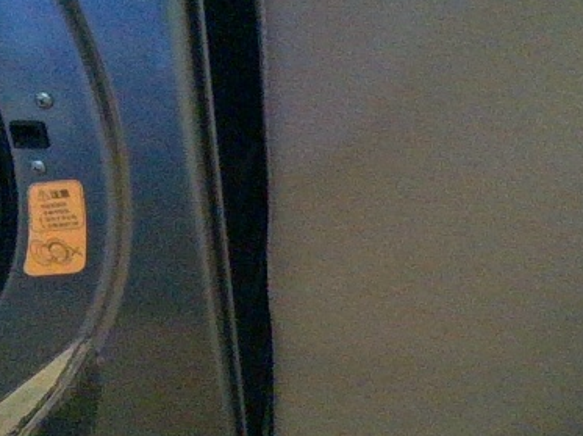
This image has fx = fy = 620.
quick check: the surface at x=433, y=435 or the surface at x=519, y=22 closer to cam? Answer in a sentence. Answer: Looking at the surface at x=433, y=435 and the surface at x=519, y=22, what sits nearer the lens is the surface at x=519, y=22.
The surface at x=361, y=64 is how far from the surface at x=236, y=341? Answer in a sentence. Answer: distance from the surface at x=236, y=341 to the surface at x=361, y=64 is roughly 7.7 inches
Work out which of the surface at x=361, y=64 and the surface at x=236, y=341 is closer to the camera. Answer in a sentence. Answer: Comparing how far the surface at x=361, y=64 and the surface at x=236, y=341 are from the camera, the nearer is the surface at x=361, y=64.
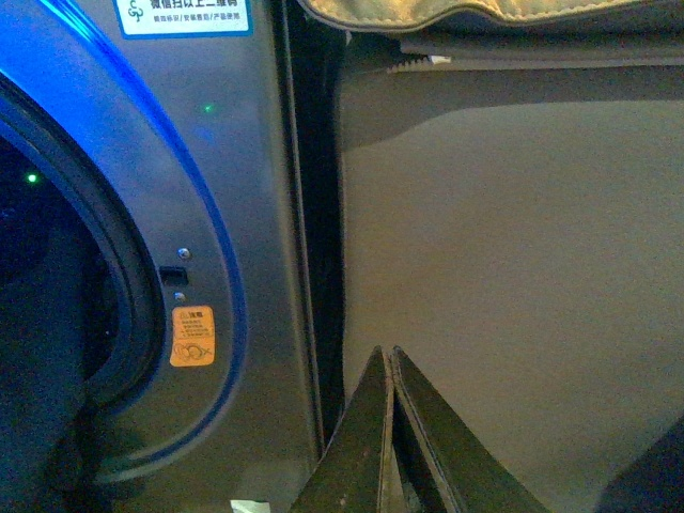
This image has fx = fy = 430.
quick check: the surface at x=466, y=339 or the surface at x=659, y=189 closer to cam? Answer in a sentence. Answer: Looking at the surface at x=466, y=339 and the surface at x=659, y=189, what sits nearer the lens is the surface at x=659, y=189.
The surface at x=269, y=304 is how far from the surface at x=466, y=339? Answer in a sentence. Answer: distance from the surface at x=466, y=339 to the surface at x=269, y=304 is roughly 6.2 inches
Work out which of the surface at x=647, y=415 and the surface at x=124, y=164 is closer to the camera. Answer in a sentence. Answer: Comparing how far the surface at x=647, y=415 and the surface at x=124, y=164 are from the camera, the nearer is the surface at x=124, y=164.
